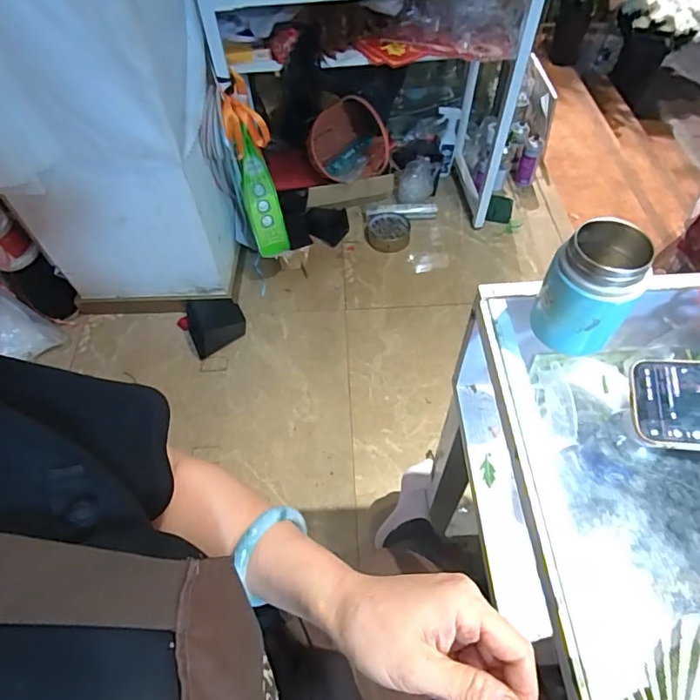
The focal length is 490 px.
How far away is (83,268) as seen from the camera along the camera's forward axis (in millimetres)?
1307

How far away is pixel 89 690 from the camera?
0.676 ft

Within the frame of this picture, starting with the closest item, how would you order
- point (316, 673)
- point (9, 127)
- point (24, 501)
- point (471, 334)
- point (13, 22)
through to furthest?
point (24, 501), point (316, 673), point (471, 334), point (13, 22), point (9, 127)

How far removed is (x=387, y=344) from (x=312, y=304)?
0.26 metres

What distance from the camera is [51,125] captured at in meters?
0.96

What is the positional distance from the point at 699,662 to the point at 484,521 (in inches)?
12.70

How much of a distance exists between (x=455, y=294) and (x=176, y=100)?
89.5 cm

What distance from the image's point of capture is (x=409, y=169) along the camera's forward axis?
1.62 metres

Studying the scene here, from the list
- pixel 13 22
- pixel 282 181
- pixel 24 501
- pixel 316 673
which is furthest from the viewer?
pixel 282 181

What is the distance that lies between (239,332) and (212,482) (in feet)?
3.32

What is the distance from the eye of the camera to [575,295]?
15.11 inches

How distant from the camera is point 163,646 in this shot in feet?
0.76

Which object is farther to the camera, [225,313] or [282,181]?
[282,181]

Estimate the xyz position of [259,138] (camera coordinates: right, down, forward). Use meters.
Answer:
(-0.225, -0.527, 1.211)

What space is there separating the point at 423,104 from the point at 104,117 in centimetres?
125.9

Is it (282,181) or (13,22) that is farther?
(282,181)

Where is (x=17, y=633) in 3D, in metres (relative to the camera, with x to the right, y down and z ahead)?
(-0.130, 0.111, 0.191)

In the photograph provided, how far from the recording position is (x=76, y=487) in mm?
230

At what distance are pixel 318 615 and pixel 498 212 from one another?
1.57m

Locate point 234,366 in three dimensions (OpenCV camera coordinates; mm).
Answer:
(-318, 44, 1338)

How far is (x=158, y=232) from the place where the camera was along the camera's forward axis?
1187 mm

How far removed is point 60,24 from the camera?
83.9 centimetres

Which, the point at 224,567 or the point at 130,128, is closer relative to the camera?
the point at 224,567
